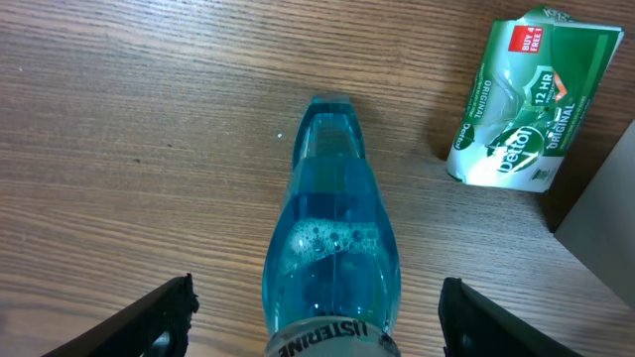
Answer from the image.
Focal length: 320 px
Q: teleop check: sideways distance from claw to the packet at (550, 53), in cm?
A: right 10.9
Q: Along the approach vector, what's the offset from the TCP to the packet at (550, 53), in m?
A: 0.089
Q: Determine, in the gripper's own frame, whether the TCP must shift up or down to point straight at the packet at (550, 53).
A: up
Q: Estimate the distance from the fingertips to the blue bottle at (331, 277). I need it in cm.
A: 2.5
